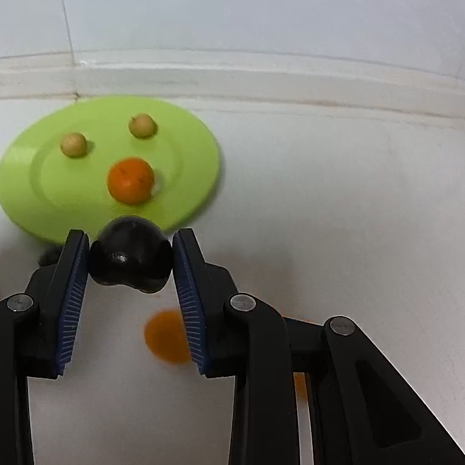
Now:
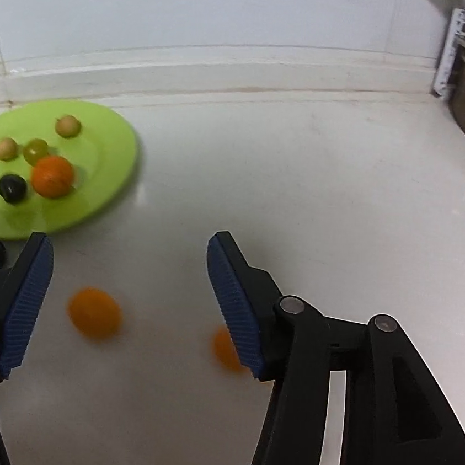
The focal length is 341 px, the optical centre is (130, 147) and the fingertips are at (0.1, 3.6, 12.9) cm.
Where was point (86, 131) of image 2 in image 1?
[163, 133]
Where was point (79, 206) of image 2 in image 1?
[156, 214]
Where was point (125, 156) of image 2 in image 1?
[207, 165]
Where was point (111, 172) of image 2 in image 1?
[192, 181]
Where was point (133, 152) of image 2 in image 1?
[215, 161]
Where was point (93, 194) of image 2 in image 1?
[172, 204]
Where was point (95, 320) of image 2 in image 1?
[173, 344]
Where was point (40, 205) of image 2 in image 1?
[113, 210]
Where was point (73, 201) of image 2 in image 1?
[150, 208]
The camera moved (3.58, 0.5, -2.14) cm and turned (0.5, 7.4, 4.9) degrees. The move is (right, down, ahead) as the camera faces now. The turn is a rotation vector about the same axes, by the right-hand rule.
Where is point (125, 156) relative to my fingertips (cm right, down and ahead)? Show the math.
In image 1: (207, 165)
Lens distortion: small
With the camera's turn undone = (207, 165) rotated by (-0.5, -7.4, -4.9) degrees = (163, 163)
Shift in x = 163 - 125 = 38 px
Pixels from centre = 163 - 130 = 33 px
Depth = (focal length × move right - pixels from centre × move ahead) / shift = (341 × 3.58 - 33 × (-2.14)) / 38 = (1220.78 - (-70.62)) / 38 = 1291.4 / 38 = 34.0 cm
Right of the camera = (x - centre x) × depth / focal length = (125 - 130) × 34.0 / 341 = -0.5 cm
Down from the camera = (y - centre y) × depth / focal length = (156 - 147) × 34.0 / 341 = 0.9 cm
From the fingertips = (right, down, depth) - fingertips = (-0.5, 0.9, 34.0) - (0.1, 3.6, 12.9) = (-0.6, -2.7, 21.1) cm
Between the fingers? no
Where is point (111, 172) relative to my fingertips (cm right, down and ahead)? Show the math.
In image 1: (192, 181)
Lens distortion: small
With the camera's turn undone = (192, 181) rotated by (-0.5, -7.4, -4.9) degrees = (150, 180)
Shift in x = 150 - 111 = 39 px
Pixels from centre = 150 - 130 = 20 px
Depth = (focal length × move right - pixels from centre × move ahead) / shift = (341 × 3.58 - 20 × (-2.14)) / 39 = (1220.78 - (-42.8)) / 39 = 1263.58 / 39 = 32.4 cm
Right of the camera = (x - centre x) × depth / focal length = (111 - 130) × 32.4 / 341 = -1.8 cm
Down from the camera = (y - centre y) × depth / focal length = (172 - 147) × 32.4 / 341 = 2.4 cm
From the fingertips = (right, down, depth) - fingertips = (-1.8, 2.4, 32.4) - (0.1, 3.6, 12.9) = (-1.9, -1.2, 19.5) cm
Between the fingers? no
